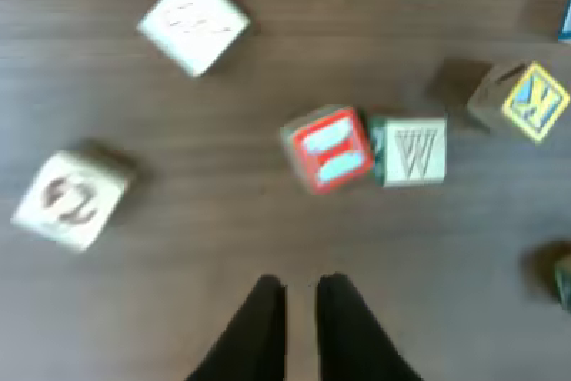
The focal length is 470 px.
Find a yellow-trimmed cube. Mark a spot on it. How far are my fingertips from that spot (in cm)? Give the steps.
Where the fingertips would meet: at (304, 297), depth ≈ 9.5 cm
Yellow-trimmed cube: at (521, 99), depth ≈ 22.8 cm
Ahead = object depth − fingertip depth = 22.8 − 9.5 = 13.3 cm
Right of the fingertips ≈ 10.6 cm
Down from the fingertips ≈ -5.1 cm
Distance = √(ahead² + right² + down²) = √(13.3² + 10.6² + (-5.1)²) = 17.8 cm
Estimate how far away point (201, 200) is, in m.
0.231
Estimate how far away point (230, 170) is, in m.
0.233
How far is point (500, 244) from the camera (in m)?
0.272
